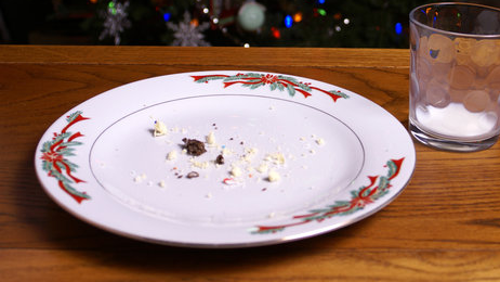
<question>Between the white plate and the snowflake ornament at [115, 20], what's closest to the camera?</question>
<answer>The white plate.</answer>
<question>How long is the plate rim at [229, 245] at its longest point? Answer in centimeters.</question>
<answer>I'd guess 23.8 centimeters.</answer>
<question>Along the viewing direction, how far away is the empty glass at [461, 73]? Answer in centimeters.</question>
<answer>63.3 centimeters from the camera.</answer>
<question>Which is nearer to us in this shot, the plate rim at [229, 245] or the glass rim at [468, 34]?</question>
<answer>The plate rim, it seems.</answer>
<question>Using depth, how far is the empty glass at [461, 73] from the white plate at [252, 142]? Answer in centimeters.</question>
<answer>The distance is about 16.6 centimeters.</answer>
